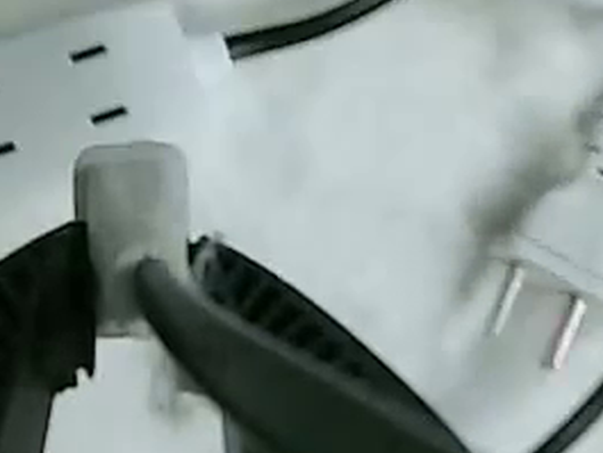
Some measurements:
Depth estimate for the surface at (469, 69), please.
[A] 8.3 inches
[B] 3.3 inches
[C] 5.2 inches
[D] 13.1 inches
A
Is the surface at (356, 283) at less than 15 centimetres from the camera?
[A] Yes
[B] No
B
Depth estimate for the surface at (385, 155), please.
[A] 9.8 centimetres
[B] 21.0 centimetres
B
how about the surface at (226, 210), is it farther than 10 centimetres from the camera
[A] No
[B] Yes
B
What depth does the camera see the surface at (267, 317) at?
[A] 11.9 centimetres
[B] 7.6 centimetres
A
